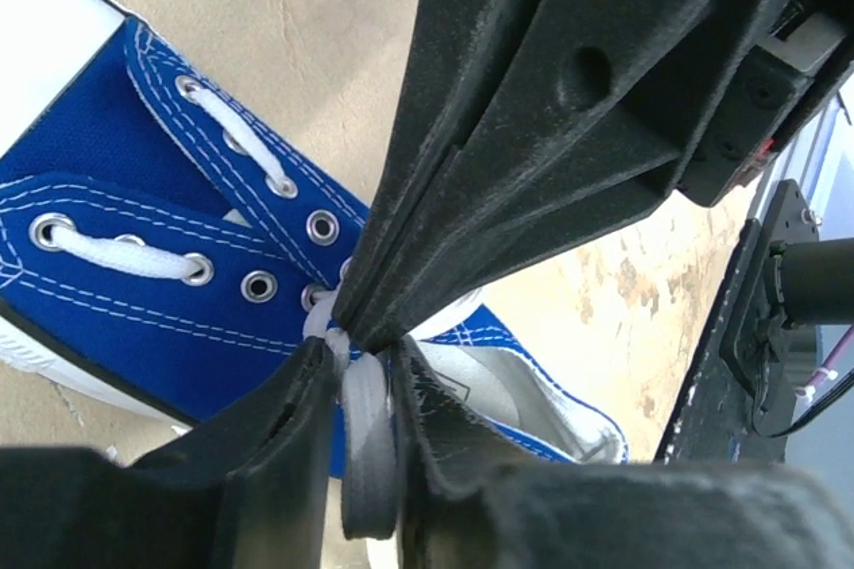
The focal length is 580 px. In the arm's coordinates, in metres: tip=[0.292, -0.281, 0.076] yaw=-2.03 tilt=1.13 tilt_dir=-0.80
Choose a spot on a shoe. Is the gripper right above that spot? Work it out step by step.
Shoe: at (74, 198)
Where the gripper would land: (260, 352)
Gap right in the image ≈ -0.066 m
Gap up in the image ≈ 0.033 m
Image right, in the arm's axes = (cos(yaw), sin(yaw)) = (cos(-2.03), sin(-2.03)) = (-0.443, -0.896)
Image up, in the arm's axes = (-sin(yaw), cos(yaw)) = (0.896, -0.443)
Move = gap right · image right + gap up · image up = -0.066 · (-0.443, -0.896) + 0.033 · (0.896, -0.443) = (0.059, 0.045) m
Target = tip + move = (0.292, -0.281) + (0.059, 0.045) = (0.351, -0.236) m
Length of the move = √(0.059² + 0.045²) = 0.074 m
Lined up (within 0.02 m)? 0.074 ≥ 0.02, so no
